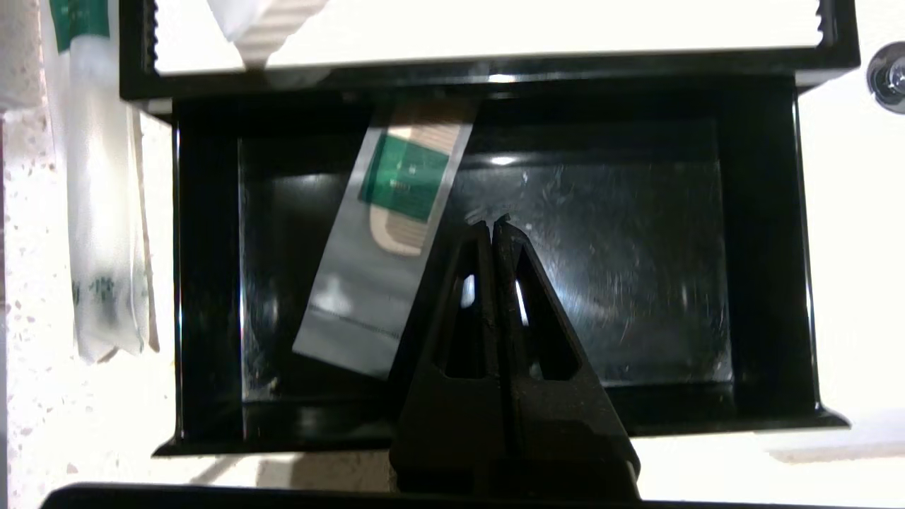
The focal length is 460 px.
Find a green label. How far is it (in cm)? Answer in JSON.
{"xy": [407, 177], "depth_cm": 18.0}
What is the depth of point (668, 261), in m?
0.19
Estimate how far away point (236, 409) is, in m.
0.18
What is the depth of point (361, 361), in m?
0.19
